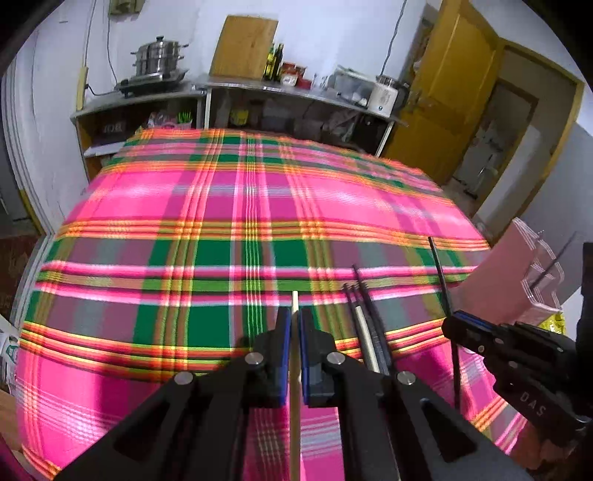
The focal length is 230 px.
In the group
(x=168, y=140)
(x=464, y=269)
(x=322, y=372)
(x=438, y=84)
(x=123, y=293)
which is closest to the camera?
(x=322, y=372)

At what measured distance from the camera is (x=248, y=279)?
20.4 cm

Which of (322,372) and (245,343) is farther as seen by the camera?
(245,343)

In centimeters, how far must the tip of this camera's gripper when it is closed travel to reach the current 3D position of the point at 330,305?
8.6

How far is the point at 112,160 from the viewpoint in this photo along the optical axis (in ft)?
0.940

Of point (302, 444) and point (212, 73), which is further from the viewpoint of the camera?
point (212, 73)

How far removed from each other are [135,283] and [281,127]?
139.9 cm

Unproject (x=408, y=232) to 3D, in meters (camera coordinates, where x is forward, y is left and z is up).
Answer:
(0.316, -0.177, 0.034)

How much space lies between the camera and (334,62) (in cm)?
107.7

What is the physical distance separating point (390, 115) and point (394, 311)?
129.0cm

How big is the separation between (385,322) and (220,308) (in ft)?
0.510

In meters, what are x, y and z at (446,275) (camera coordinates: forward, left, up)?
(0.276, -0.223, -0.031)

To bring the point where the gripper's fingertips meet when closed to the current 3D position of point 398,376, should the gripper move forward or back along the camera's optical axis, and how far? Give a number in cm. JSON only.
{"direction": "back", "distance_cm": 6.6}

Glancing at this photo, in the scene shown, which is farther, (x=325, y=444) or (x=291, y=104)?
(x=291, y=104)

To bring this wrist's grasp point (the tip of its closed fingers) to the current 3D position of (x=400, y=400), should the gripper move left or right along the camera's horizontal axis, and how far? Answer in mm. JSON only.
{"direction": "right", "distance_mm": 34}

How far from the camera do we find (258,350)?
87mm

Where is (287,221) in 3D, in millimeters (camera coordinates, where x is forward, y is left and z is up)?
(261, 6, 37)

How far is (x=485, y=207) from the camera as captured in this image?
2.082 m

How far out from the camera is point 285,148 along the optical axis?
407 millimetres

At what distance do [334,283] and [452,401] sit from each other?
18.9 centimetres

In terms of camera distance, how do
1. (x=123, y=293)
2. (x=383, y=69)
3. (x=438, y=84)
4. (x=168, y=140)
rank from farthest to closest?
(x=383, y=69) → (x=438, y=84) → (x=168, y=140) → (x=123, y=293)

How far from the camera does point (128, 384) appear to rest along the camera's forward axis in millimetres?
116

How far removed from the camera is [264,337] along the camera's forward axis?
9.4 cm

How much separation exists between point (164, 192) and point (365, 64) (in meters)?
1.633

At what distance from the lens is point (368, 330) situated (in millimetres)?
196

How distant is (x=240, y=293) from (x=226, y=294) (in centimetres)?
1.2

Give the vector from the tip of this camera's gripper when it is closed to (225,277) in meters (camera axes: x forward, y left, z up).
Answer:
(0.069, 0.061, 0.014)
